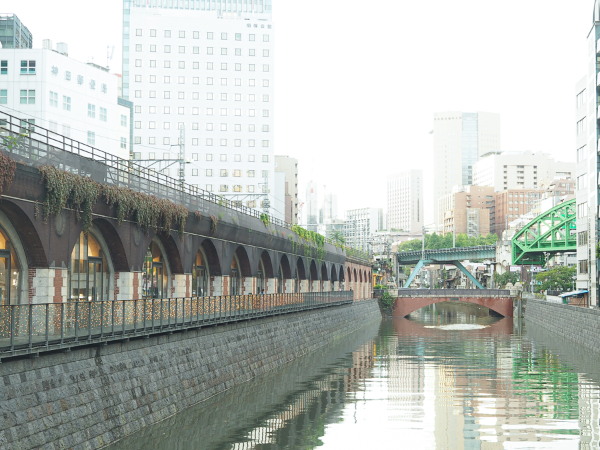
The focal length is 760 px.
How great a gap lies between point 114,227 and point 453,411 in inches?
637

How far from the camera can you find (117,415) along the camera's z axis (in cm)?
2389

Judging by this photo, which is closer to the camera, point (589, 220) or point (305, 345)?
point (305, 345)

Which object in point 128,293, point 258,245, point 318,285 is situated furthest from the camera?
point 318,285

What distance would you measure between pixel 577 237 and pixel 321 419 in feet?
171

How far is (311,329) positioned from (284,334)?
8875 millimetres

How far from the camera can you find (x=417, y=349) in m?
61.4

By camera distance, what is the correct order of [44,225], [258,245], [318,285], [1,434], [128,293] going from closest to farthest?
[1,434] < [44,225] < [128,293] < [258,245] < [318,285]

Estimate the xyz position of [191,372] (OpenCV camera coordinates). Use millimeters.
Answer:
(-4413, 6013, 31074)

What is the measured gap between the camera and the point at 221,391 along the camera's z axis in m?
33.8

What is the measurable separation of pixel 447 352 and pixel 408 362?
28.0 ft

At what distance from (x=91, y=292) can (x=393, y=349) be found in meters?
33.9

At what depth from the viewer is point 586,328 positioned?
188ft

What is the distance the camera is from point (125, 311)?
2671 cm

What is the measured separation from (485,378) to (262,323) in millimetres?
13190

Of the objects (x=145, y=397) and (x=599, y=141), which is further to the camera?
(x=599, y=141)

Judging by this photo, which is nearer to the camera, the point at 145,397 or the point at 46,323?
the point at 46,323

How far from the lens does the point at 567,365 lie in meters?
48.1

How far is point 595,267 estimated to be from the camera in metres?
67.1

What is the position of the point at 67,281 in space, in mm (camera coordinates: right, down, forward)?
(-8854, 2163, 29272)

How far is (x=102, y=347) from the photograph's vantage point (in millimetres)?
24513

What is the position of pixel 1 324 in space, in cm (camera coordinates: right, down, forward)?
(-753, 251, 1945)

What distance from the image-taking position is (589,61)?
2670 inches
